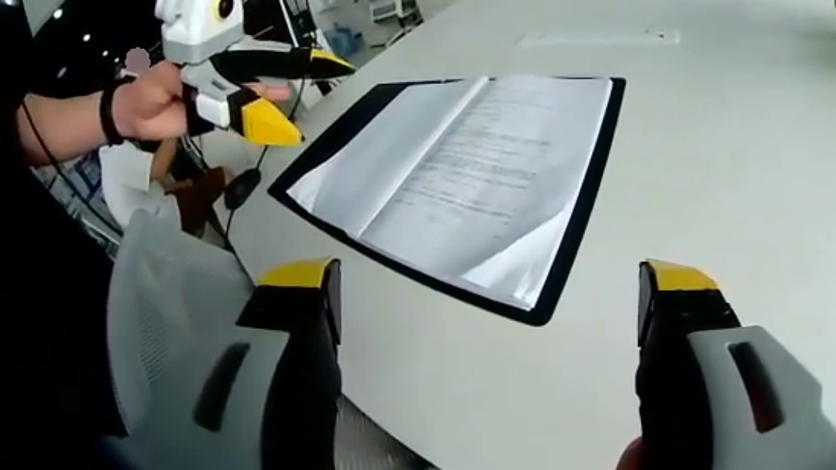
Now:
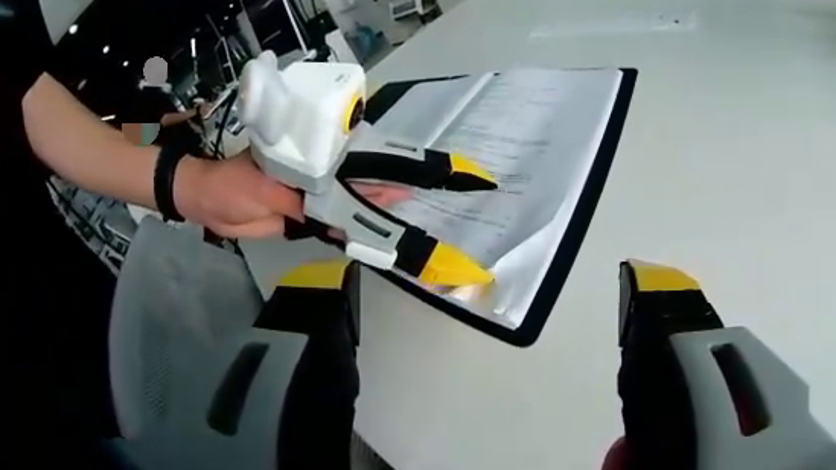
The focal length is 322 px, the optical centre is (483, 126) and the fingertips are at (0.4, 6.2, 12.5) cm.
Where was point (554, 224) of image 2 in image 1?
[560, 216]
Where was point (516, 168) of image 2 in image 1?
[519, 164]
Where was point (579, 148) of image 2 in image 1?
[577, 148]
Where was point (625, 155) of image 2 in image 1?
[618, 158]
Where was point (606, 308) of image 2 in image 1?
[621, 299]
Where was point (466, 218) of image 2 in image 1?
[472, 209]
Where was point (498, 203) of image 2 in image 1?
[503, 195]
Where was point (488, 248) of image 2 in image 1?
[495, 236]
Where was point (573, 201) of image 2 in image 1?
[574, 195]
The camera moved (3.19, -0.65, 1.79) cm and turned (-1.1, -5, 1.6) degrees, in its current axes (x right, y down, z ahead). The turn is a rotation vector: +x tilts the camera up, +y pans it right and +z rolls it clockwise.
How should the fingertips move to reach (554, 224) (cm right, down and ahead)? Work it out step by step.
Match in image 1: (560, 216)
Lens distortion: small
Corrected for the turn = (560, 216) rotated by (1.1, 5, -1.6) degrees = (592, 209)
Parallax in x = 592 - 554 = 38 px
Pixels from centre = 592 - 483 = 109 px
Depth = (focal length * move right - pixels from centre * move ahead) / parallax = (322 * 3.19 - 109 * 1.79) / 38 = (1027.18 - 195.11) / 38 = 832.07 / 38 = 21.9 cm
Right of the camera ~ 5.1 cm
Down from the camera ~ 7.1 cm
From the fingertips = (right, down, depth) - fingertips = (5.1, 7.1, 21.9) - (0.4, 6.2, 12.5) = (4.7, 0.9, 9.4) cm
Is that point where the fingertips would close? no
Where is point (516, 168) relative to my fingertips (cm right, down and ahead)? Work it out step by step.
Match in image 1: (519, 164)
Lens distortion: small
Corrected for the turn = (519, 164) rotated by (1.1, 5, -1.6) degrees = (549, 157)
Parallax in x = 549 - 516 = 33 px
Pixels from centre = 549 - 483 = 66 px
Depth = (focal length * move right - pixels from centre * move ahead) / parallax = (322 * 3.19 - 66 * 1.79) / 33 = (1027.18 - 118.14) / 33 = 909.04 / 33 = 27.5 cm
Right of the camera = (x - centre x) * depth / focal length = (516 - 483) * 27.5 / 322 = 2.8 cm
Down from the camera = (y - centre y) * depth / focal length = (168 - 126) * 27.5 / 322 = 3.6 cm
From the fingertips = (right, down, depth) - fingertips = (2.8, 3.6, 27.5) - (0.4, 6.2, 12.5) = (2.4, -2.6, 15.0) cm
Is that point where the fingertips would close? no
